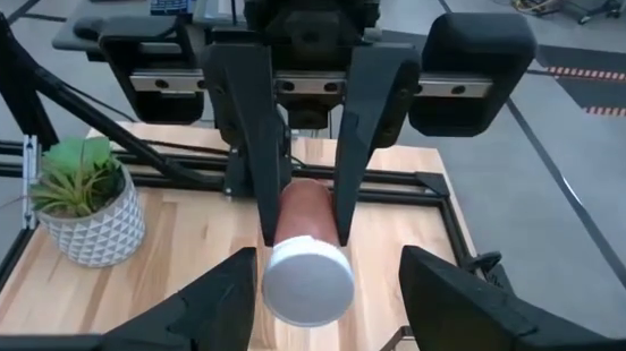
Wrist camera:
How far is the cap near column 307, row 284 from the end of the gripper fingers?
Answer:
1.0 centimetres.
